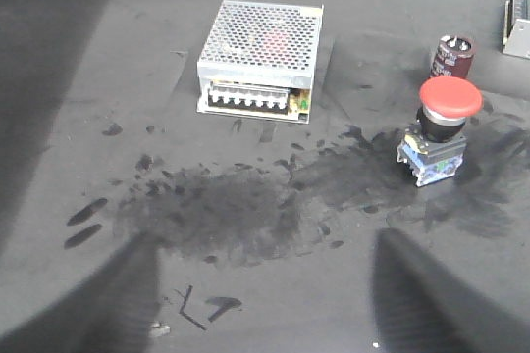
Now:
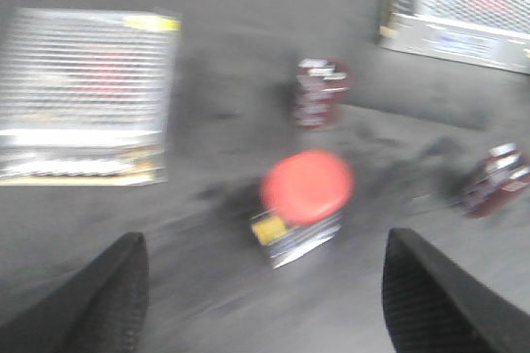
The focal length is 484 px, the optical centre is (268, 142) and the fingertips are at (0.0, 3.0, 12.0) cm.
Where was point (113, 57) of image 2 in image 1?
[279, 29]
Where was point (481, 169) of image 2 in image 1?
out of view
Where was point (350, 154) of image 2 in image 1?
[475, 120]
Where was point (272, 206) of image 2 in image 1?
[424, 105]
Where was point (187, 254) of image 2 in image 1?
[337, 170]
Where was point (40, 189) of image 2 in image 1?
[231, 118]
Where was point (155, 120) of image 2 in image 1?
[309, 68]
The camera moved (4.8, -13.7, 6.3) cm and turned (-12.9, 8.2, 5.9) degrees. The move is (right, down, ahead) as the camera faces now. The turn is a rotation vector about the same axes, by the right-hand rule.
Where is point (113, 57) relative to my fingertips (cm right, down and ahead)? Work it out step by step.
In image 1: (279, 29)
Lens distortion: small
Corrected for the turn = (279, 29) rotated by (12.9, -8.2, -5.9) degrees = (188, -93)
Shift in y = -93 - 57 = -150 px
Pixels from centre = -93 - 142 = -235 px
Depth = (focal length · move down - pixels from centre · move ahead) / shift = (484 · (-13.7) - (-235) · 6.3) / (-150) = (-6630.8 - (-1480.5)) / (-150) = -5150.3 / (-150) = 34.3 cm
Right of the camera = (x - centre x) · depth / focal length = (113 - 268) · 34.3 / 484 = -11.0 cm
Down from the camera = (y - centre y) · depth / focal length = (57 - 142) · 34.3 / 484 = -6.0 cm
From the fingertips = (right, down, depth) - fingertips = (-11.0, -6.0, 34.3) - (0.0, 3.0, 12.0) = (-11.0, -9.0, 22.3) cm
Between the fingers? no
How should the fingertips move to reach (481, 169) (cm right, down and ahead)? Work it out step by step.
In image 1: out of view, so can't triangulate
Depth ≈ 31.2 cm
Right of the camera = (x - centre x) · depth / focal length = (481 - 268) · 31.2 / 484 = 13.7 cm
Down from the camera = (y - centre y) · depth / focal length = (169 - 142) · 31.2 / 484 = 1.7 cm
From the fingertips = (right, down, depth) - fingertips = (13.7, 1.7, 31.2) - (0.0, 3.0, 12.0) = (13.7, -1.3, 19.2) cm
Between the fingers? no
